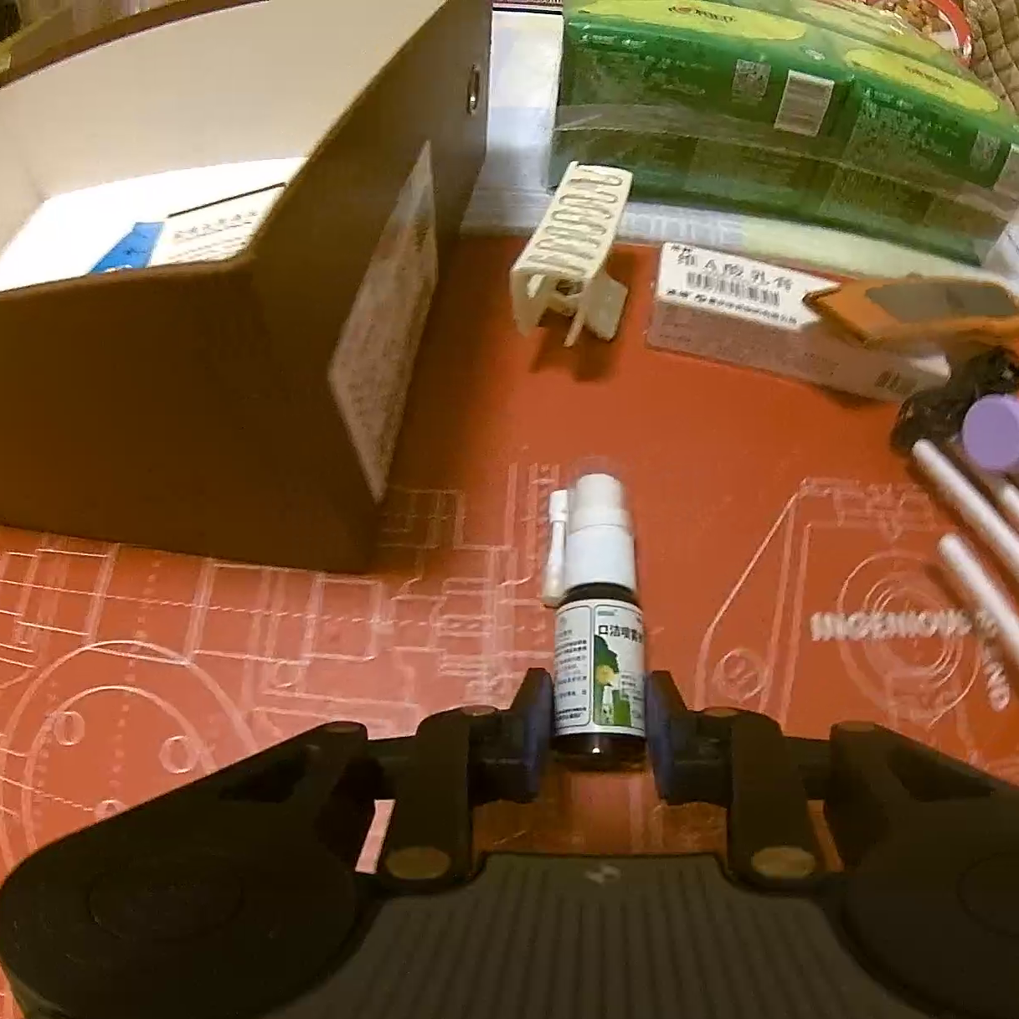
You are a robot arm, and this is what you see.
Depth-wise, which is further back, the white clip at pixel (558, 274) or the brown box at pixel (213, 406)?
The white clip.
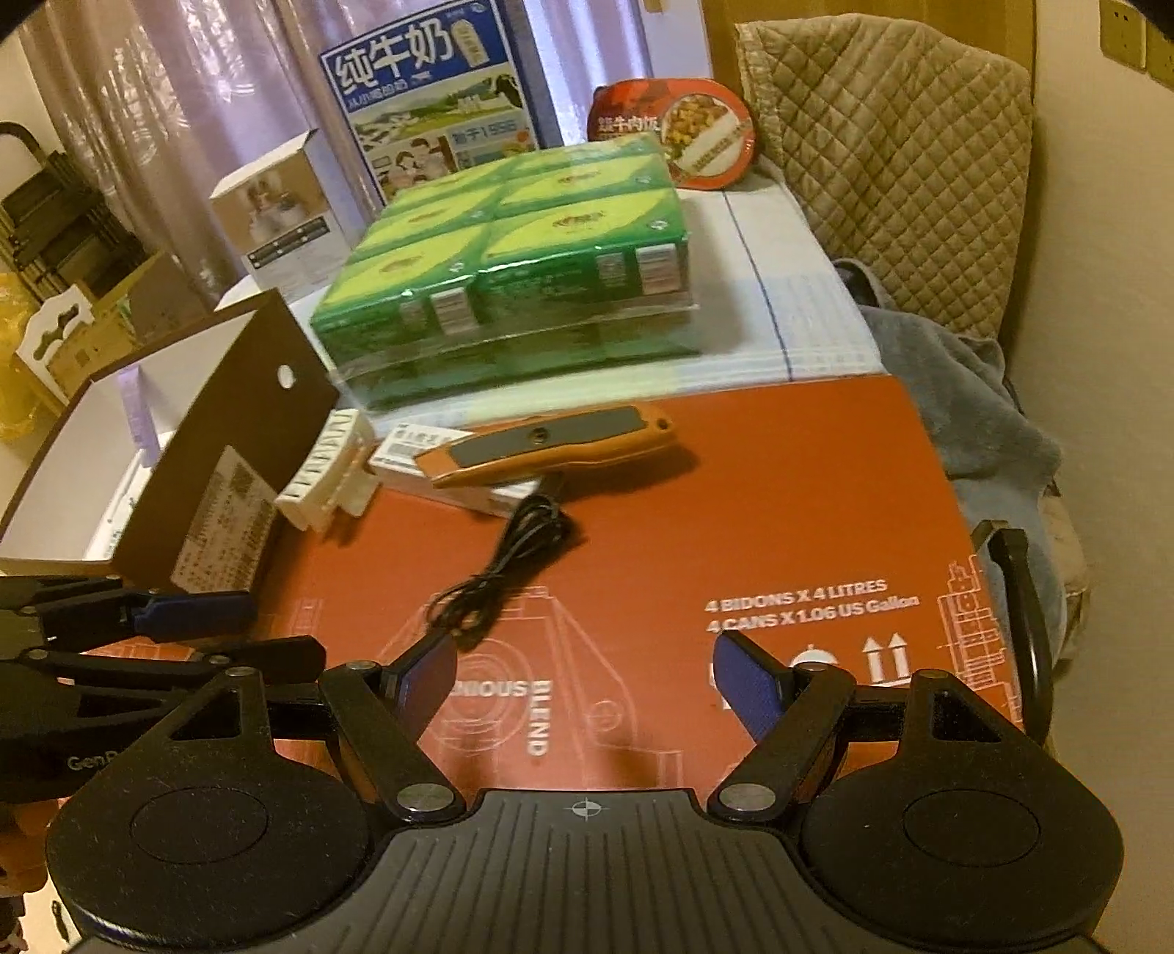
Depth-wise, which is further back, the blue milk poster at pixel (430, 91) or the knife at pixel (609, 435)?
The blue milk poster.
